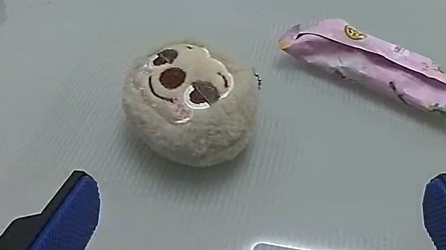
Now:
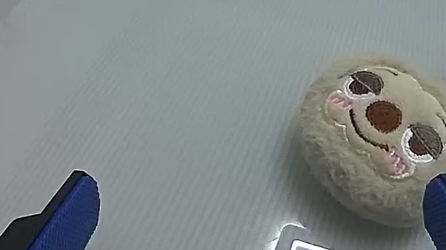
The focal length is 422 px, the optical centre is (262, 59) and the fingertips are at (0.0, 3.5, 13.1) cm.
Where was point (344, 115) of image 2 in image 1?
[144, 81]
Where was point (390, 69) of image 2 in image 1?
[188, 45]
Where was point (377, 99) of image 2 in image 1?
[169, 67]
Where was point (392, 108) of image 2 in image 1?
[180, 72]
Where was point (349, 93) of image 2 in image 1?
[151, 65]
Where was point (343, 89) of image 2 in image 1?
[148, 63]
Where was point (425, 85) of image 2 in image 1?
[216, 54]
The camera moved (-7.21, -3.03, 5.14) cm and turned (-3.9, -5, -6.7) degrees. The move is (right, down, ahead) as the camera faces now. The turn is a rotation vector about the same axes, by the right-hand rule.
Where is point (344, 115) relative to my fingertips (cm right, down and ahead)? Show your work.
In image 1: (144, 81)
Lens distortion: small
Corrected for the turn = (144, 81) rotated by (3.9, 5, 6.7) degrees = (183, 41)
Parallax in x = 183 − 344 = -161 px
Pixels from centre = 183 − 262 = -79 px
Depth = (focal length × move right − pixels from centre × move ahead) ÷ parallax = (422 × (-7.21) − (-79) × 5.14) ÷ (-161) = (-3042.62 − (-406.06)) ÷ (-161) = -2636.56 ÷ (-161) = 16.4 cm
Right of the camera = (x − centre x) × depth ÷ focal length = (344 − 262) × 16.4 ÷ 422 = 3.2 cm
Down from the camera = (y − centre y) × depth ÷ focal length = (115 − 59) × 16.4 ÷ 422 = 2.2 cm
From the fingertips = (right, down, depth) − fingertips = (3.2, 2.2, 16.4) − (0.0, 3.5, 13.1) = (3.2, -1.3, 3.3) cm
If I closed now, would that point be between the fingertips? no
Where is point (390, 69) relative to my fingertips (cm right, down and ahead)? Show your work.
In image 1: (188, 45)
Lens distortion: small
Corrected for the turn = (188, 45) rotated by (3.9, 5, 6.7) degrees = (229, 10)
Parallax in x = 229 − 390 = -161 px
Pixels from centre = 229 − 262 = -33 px
Depth = (focal length × move right − pixels from centre × move ahead) ÷ parallax = (422 × (-7.21) − (-33) × 5.14) ÷ (-161) = (-3042.62 − (-169.62)) ÷ (-161) = -2873 ÷ (-161) = 17.8 cm
Right of the camera ≈ 5.6 cm
Down from the camera ≈ 0.4 cm
From the fingertips = (right, down, depth) − fingertips = (5.6, 0.4, 17.8) − (0.0, 3.5, 13.1) = (5.6, -3.1, 4.7) cm
If I closed now, would that point be between the fingertips? no
